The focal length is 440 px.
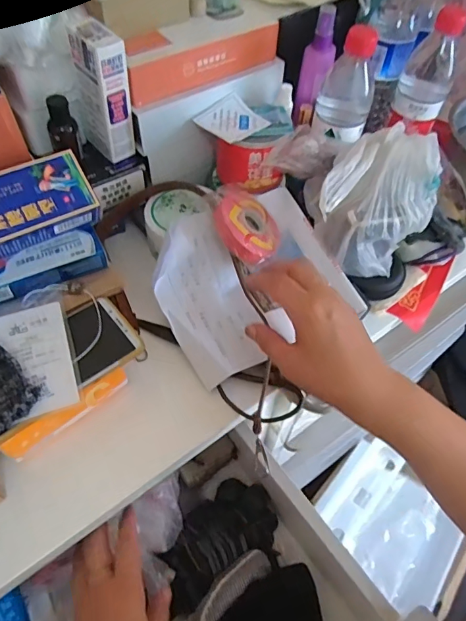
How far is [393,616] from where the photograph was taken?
0.402 metres

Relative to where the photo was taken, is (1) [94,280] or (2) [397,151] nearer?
(2) [397,151]

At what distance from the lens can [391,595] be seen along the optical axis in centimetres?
92.5

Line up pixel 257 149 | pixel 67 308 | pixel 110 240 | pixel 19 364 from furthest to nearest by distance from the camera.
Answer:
1. pixel 110 240
2. pixel 257 149
3. pixel 67 308
4. pixel 19 364

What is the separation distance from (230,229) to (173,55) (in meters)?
0.186

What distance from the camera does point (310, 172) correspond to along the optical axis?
1.753 feet

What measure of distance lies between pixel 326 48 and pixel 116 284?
1.187ft

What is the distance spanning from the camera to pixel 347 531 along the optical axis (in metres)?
1.005

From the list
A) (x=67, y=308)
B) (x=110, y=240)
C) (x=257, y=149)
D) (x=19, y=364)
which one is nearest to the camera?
(x=19, y=364)

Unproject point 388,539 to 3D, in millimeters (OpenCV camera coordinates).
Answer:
(349, 512, 993)

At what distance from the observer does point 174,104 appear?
48.4 cm

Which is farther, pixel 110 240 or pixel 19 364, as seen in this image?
pixel 110 240

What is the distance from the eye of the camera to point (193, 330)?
0.456 m

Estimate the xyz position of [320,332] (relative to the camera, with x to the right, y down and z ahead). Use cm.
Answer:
(6.5, 1.6, 32.6)

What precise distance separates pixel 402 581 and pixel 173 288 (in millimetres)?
853

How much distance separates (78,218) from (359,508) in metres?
0.922

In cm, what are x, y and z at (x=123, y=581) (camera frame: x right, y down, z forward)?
(-9.1, 22.4, 36.7)

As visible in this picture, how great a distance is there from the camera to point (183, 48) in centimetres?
45.7

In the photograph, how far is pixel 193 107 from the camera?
49.8cm

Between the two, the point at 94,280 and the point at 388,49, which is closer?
the point at 94,280

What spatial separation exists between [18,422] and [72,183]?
21.5cm

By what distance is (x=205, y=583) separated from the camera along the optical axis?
1.510ft

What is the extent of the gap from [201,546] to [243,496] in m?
0.072
